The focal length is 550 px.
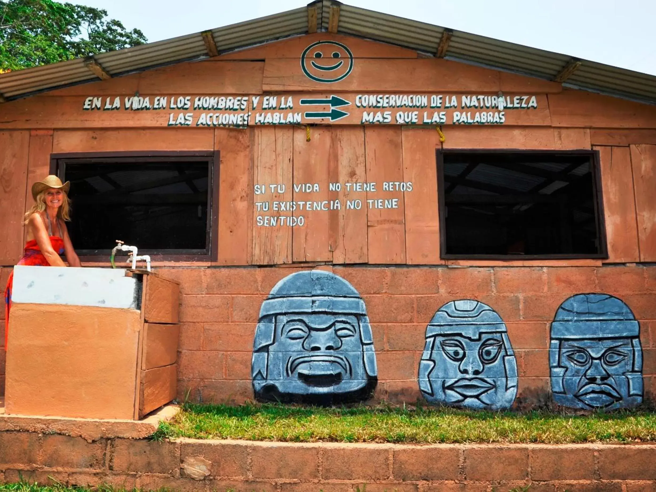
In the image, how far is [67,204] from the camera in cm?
538

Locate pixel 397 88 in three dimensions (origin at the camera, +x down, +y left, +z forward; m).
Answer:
(-1.65, -0.73, 5.85)

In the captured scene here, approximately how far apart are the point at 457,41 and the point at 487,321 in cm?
280

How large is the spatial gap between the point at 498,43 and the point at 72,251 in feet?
15.2

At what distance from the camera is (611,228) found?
572cm

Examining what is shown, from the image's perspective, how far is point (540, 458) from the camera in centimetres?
433

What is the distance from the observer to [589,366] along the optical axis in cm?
548

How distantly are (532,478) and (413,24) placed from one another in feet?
13.9

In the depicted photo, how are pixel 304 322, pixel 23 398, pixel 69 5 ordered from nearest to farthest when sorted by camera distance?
pixel 23 398 < pixel 304 322 < pixel 69 5

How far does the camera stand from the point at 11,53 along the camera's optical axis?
20.7m

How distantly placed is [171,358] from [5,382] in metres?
1.37

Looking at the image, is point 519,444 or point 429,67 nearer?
point 519,444

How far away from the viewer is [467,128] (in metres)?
5.83

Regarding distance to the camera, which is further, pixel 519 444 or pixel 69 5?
pixel 69 5

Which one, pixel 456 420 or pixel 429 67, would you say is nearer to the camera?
pixel 456 420

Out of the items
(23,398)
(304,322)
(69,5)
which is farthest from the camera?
(69,5)

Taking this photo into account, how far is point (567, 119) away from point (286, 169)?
2.98m

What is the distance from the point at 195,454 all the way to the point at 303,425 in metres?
0.92

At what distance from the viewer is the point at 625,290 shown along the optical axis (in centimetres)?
560

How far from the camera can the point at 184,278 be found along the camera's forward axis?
216 inches

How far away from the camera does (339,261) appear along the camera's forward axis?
554 cm

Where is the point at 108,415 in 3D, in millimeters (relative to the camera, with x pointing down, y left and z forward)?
(1343, 1741, 4353)

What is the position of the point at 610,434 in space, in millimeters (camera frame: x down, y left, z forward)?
(1547, -2313, 4603)
